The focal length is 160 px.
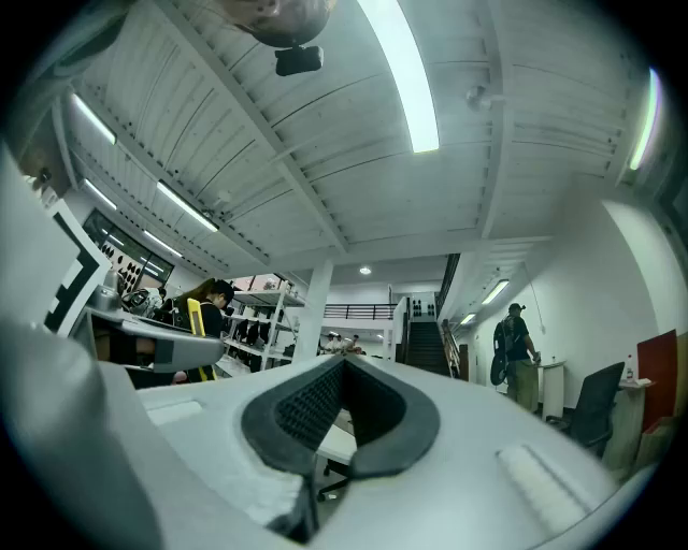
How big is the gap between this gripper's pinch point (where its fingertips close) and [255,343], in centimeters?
232.0

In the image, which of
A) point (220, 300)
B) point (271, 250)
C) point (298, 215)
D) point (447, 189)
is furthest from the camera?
point (271, 250)

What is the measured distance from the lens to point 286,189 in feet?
6.181

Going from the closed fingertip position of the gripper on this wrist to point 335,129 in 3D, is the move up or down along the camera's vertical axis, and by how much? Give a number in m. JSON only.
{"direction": "up", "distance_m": 1.258}

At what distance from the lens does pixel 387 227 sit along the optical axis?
2248 millimetres

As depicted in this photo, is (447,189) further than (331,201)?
No

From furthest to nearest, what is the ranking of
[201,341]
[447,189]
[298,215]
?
[298,215]
[447,189]
[201,341]

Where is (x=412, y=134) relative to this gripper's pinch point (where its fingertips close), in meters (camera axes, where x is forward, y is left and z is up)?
(0.763, -0.480, 1.018)

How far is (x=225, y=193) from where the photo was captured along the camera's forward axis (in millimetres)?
1681

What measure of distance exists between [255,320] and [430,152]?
111.93 inches

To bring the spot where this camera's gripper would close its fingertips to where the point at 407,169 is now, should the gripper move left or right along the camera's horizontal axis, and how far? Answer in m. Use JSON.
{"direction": "right", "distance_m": 0.674}

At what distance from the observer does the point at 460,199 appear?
62.93 inches

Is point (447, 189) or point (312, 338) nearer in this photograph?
point (447, 189)

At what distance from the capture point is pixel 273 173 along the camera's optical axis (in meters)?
1.679

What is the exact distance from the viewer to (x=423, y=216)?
1958mm

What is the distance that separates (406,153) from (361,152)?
43.9 centimetres

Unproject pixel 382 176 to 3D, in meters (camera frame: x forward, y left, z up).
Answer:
(1.584, -0.418, 1.061)

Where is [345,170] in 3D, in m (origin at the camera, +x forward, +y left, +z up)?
(1.580, -0.023, 1.125)

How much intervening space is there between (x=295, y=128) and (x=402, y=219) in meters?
1.664

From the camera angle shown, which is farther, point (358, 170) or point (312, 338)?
point (312, 338)

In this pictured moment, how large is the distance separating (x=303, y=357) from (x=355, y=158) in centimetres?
247.1

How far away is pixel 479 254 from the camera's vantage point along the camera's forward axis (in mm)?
2059

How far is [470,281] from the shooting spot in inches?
114.50

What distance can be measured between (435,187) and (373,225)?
3.151 feet

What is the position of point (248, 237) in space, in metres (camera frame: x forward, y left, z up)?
(2.929, 1.872, 0.729)

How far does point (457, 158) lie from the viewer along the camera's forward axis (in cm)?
120.9

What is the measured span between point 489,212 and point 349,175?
1664mm
